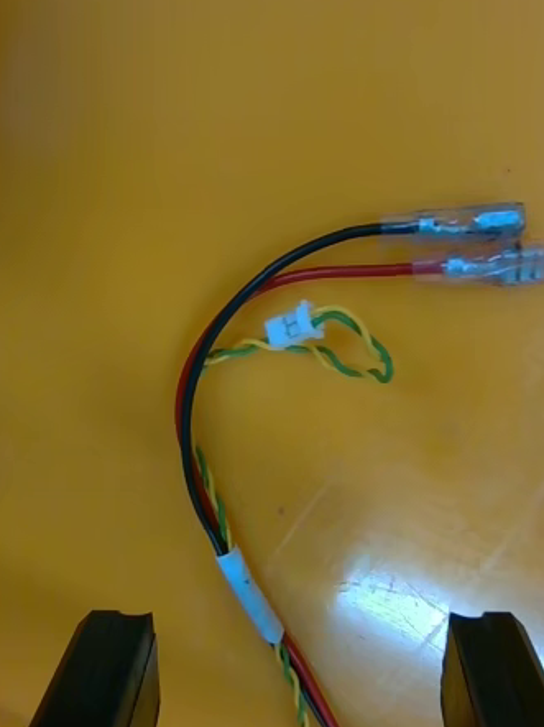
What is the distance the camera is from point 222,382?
4.72 inches

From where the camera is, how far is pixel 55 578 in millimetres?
142

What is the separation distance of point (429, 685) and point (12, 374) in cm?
10.8

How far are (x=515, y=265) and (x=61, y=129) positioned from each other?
0.077 metres

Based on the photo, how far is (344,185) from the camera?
104 mm

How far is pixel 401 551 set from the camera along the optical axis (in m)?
0.130

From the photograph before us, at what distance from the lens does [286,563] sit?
134 mm

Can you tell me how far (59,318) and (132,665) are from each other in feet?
0.194

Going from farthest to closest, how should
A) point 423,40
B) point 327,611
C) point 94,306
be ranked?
point 327,611 → point 94,306 → point 423,40

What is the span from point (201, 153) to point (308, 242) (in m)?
0.023

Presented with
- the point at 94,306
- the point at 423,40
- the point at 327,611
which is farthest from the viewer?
the point at 327,611

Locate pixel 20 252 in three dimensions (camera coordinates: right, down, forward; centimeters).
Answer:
(-4.4, -2.0, 11.5)

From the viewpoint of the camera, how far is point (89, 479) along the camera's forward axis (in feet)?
0.431

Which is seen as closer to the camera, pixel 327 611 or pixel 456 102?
pixel 456 102

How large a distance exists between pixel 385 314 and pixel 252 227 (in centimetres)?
2.7

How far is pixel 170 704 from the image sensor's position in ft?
0.500

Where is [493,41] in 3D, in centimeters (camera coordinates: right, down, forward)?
(3.4, -4.9, 9.3)

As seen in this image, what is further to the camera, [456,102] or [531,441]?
[531,441]

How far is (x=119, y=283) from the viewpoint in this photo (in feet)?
0.377

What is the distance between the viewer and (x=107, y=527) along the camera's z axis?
0.135m

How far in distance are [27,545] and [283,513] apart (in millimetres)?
55

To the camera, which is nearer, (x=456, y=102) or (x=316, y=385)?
(x=456, y=102)

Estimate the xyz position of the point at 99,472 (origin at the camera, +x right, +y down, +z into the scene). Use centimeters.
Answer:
(-3.4, 2.1, 13.0)
